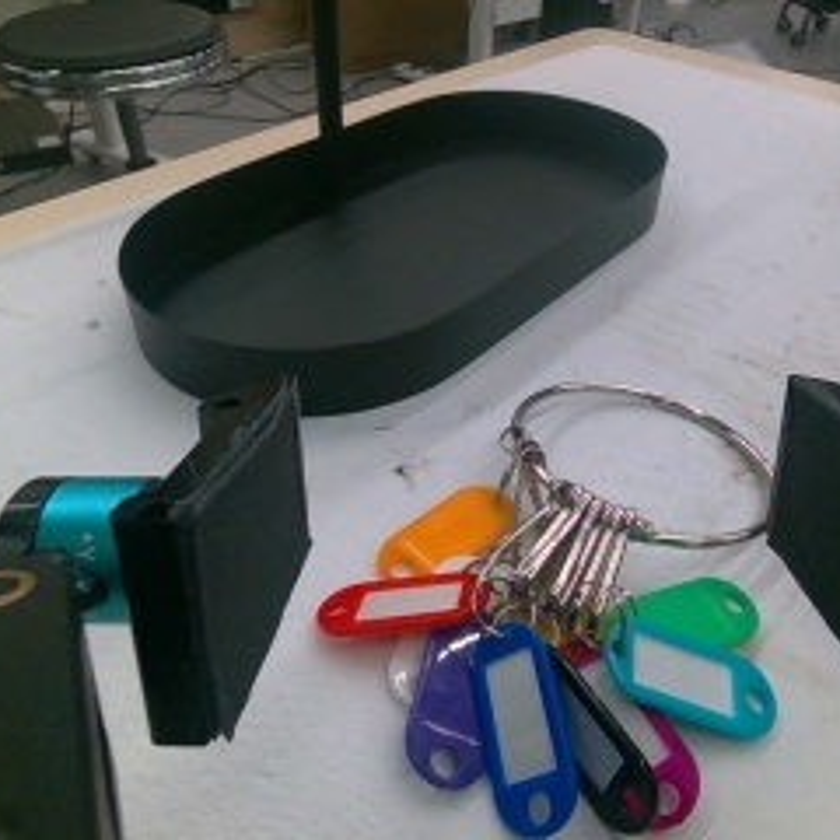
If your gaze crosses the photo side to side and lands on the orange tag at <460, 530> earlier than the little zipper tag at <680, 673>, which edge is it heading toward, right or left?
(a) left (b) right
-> b
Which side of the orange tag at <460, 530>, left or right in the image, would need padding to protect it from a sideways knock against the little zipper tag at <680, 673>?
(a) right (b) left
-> a
